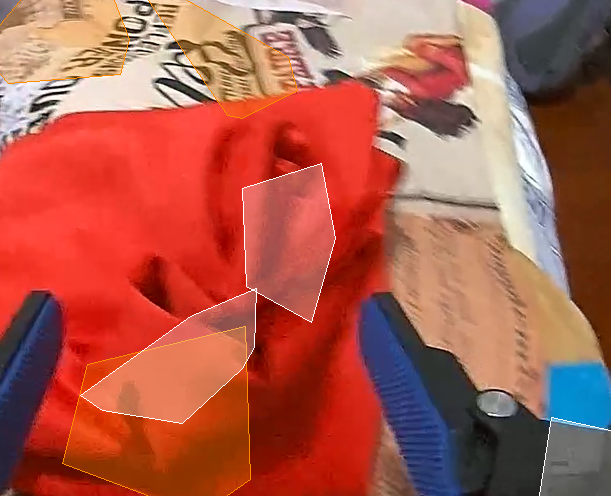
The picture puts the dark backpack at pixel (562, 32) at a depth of 111.7 centimeters.
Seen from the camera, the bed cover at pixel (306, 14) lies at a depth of 55.2 centimeters.
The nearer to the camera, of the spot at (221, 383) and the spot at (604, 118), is the spot at (221, 383).
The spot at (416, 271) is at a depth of 29.6 centimeters.
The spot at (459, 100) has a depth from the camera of 48.2 centimeters.
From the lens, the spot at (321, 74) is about 49.1 centimeters away.
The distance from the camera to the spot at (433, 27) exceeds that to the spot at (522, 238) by 11.3 centimeters.
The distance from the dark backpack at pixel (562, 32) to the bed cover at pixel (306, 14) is 91.9 centimeters.
